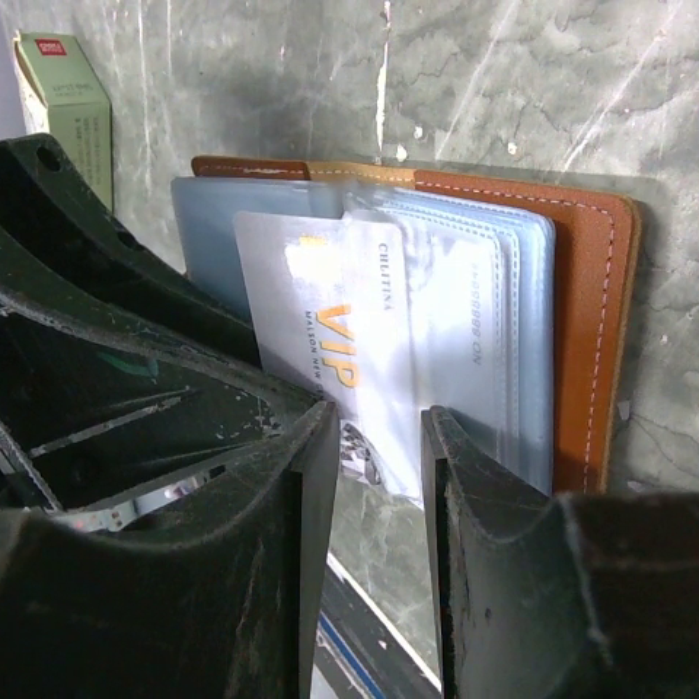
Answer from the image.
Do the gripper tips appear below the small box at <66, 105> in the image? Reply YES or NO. YES.
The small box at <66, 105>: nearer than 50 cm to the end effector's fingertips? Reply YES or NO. YES
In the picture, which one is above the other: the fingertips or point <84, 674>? In the picture, the fingertips are above point <84, 674>.
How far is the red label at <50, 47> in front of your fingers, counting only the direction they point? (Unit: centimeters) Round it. It's 24 cm.
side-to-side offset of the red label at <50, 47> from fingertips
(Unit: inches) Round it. Best guess: 8 in left.
